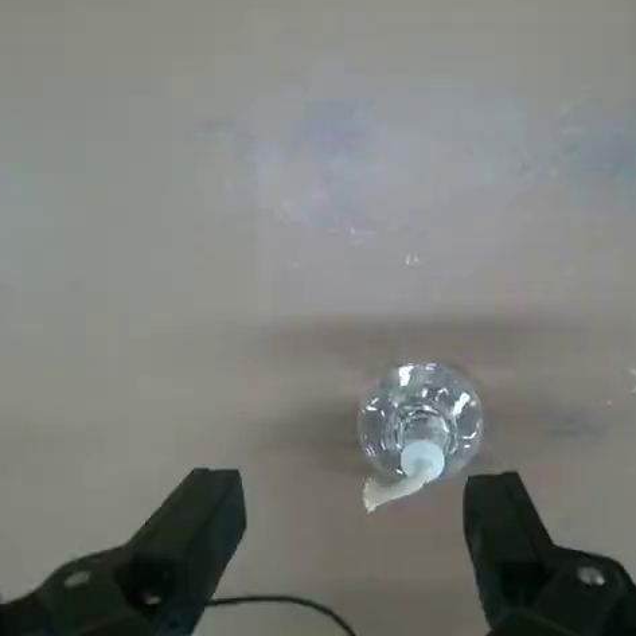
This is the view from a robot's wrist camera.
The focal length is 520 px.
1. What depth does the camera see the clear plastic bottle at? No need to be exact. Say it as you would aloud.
Thirty-five centimetres
